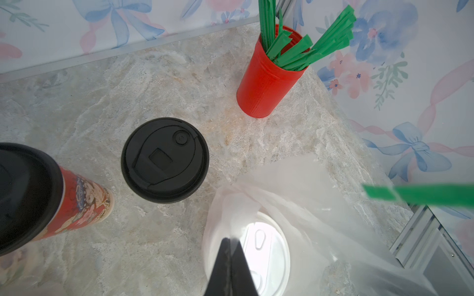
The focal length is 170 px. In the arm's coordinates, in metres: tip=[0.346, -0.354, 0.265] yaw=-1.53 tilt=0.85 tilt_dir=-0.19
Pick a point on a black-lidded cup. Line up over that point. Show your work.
Black-lidded cup: at (165, 152)
Going straight down, the gripper lands at: (202, 224)
Offset right in the picture ≈ -0.054 m
Offset up in the picture ≈ 0.071 m
Picture right, in the arm's axes = (cos(yaw), sin(yaw)) = (cos(-1.53), sin(-1.53)) = (0.041, -0.999)
Picture up, in the arm's axes = (-sin(yaw), cos(yaw)) = (0.999, 0.041)
Move = offset right · picture right + offset up · picture up = -0.054 · (0.041, -0.999) + 0.071 · (0.999, 0.041) = (0.069, 0.057) m
Target = tip + move = (0.346, -0.354) + (0.069, 0.057) = (0.415, -0.297) m
Length of the move = √(0.069² + 0.057²) = 0.089 m
Already lined up (within 0.02 m)? 0.089 ≥ 0.02, so no
